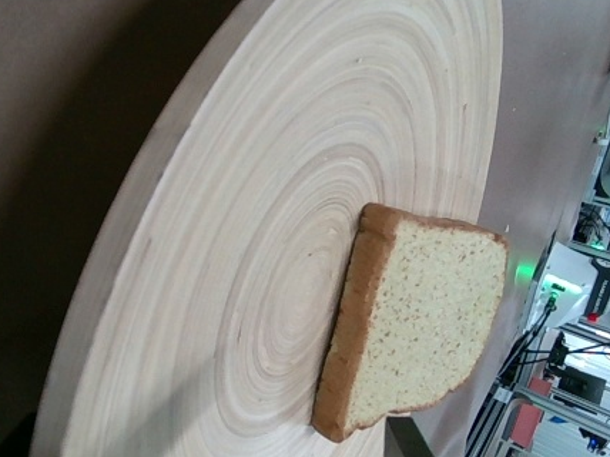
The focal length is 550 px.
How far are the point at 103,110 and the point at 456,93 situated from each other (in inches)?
7.64

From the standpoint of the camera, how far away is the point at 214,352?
0.601 ft

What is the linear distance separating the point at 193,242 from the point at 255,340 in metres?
0.084

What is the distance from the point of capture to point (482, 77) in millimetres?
282

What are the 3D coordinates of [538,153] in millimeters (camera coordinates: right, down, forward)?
(316, -103, 777)

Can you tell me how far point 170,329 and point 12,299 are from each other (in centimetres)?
4.0

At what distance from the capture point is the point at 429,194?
1.009 feet

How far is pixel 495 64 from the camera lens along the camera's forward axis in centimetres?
28.0

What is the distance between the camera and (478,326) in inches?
13.62

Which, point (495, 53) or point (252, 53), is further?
point (495, 53)

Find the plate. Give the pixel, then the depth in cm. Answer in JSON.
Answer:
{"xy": [268, 228], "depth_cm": 19.0}

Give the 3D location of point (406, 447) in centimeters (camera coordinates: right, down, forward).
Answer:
(2.4, 5.2, 13.3)

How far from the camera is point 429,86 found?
255 mm

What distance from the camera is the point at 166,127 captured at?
9.9 centimetres

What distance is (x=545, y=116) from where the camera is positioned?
73.8cm

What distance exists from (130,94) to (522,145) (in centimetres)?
60.3

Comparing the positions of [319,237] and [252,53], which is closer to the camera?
[252,53]

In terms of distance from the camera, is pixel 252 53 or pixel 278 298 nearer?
pixel 252 53
